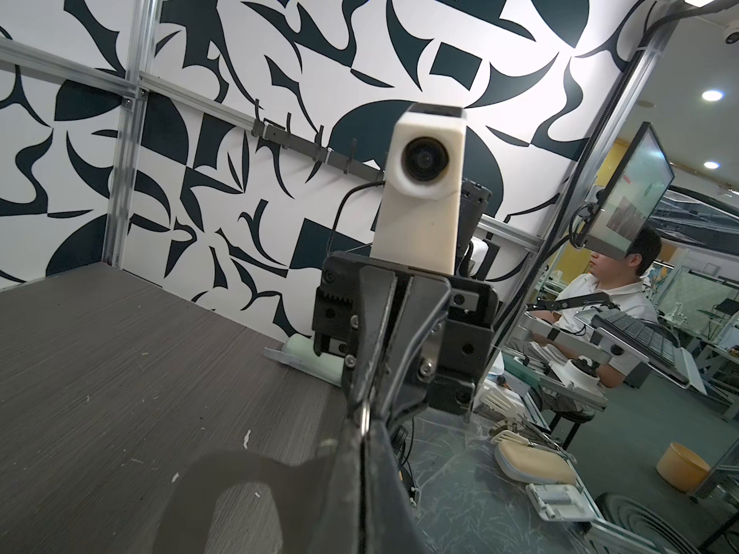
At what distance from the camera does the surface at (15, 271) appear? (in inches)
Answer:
About 24.5 in.
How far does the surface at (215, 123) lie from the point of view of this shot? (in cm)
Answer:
It's 72.9 cm away.
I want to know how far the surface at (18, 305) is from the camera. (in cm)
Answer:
I'd say 57.0 cm.
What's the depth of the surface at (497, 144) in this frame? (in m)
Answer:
Somewhere near 0.688 m.
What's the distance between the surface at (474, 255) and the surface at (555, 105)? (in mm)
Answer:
Roughly 568 mm.
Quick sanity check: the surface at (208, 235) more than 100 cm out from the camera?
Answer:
No.
